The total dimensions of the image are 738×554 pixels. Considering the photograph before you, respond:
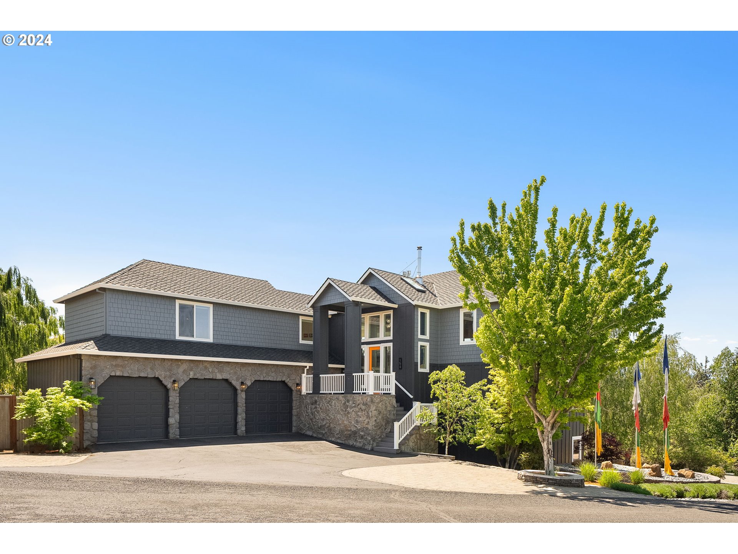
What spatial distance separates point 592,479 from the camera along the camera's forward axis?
53.6 feet

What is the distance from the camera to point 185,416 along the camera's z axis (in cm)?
2141

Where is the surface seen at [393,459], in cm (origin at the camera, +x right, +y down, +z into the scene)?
(78, 572, 1855)

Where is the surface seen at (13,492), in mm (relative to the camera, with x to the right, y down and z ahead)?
(-5877, 3559, 9789)

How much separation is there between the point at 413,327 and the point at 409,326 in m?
0.14

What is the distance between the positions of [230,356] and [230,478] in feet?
33.0

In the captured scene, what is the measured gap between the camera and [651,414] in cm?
2683

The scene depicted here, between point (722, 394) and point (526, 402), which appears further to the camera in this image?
point (722, 394)

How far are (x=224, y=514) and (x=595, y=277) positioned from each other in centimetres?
997

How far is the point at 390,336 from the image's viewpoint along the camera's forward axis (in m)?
24.9

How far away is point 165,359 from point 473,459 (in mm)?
11863

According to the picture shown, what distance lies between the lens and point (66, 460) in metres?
15.6

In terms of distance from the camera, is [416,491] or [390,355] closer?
[416,491]

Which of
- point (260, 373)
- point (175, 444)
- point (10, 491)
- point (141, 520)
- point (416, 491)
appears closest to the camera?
point (141, 520)

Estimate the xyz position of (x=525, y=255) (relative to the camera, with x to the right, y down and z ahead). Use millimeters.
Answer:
(4006, -546, 15156)

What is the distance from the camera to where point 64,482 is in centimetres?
1116

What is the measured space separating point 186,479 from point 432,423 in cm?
1065

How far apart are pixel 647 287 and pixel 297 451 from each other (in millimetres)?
11692

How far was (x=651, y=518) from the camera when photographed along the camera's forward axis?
32.8 ft

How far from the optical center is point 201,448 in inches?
739

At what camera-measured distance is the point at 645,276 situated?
14203 millimetres

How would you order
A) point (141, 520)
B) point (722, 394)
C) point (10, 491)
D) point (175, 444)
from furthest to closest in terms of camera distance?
point (722, 394) → point (175, 444) → point (10, 491) → point (141, 520)
